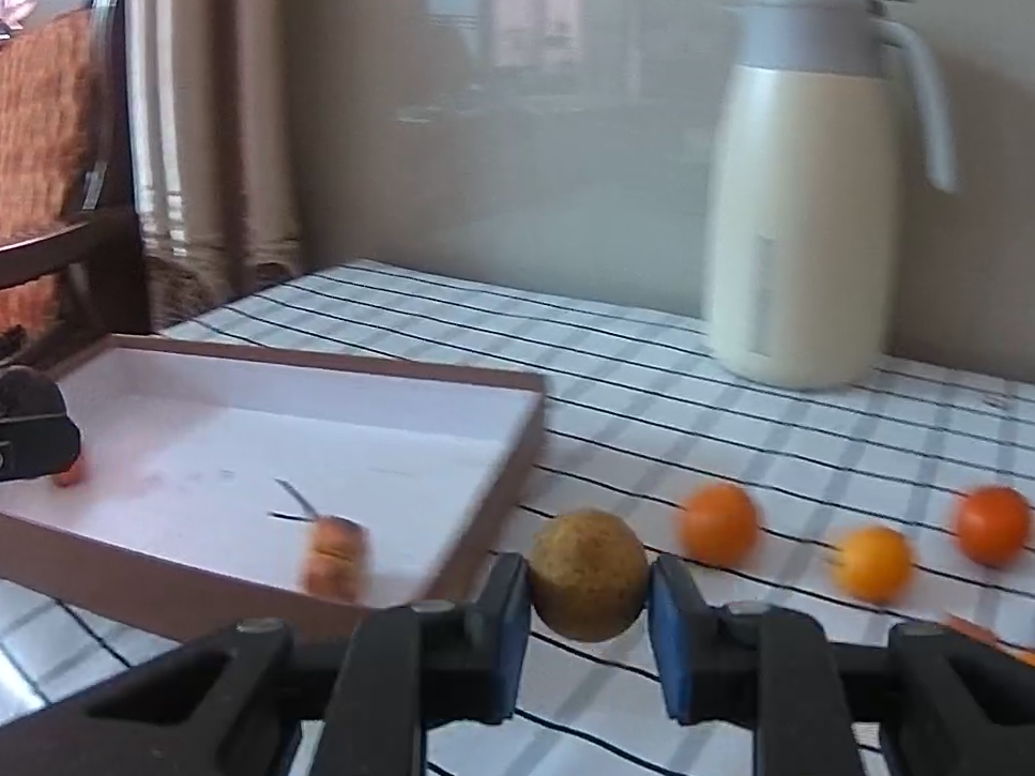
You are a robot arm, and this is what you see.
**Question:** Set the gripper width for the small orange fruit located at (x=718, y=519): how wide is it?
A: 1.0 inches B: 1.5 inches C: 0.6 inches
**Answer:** B

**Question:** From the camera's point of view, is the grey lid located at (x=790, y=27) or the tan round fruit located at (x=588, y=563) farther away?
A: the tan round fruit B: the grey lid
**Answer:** B

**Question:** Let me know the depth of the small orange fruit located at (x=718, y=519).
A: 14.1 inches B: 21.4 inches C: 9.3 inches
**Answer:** A

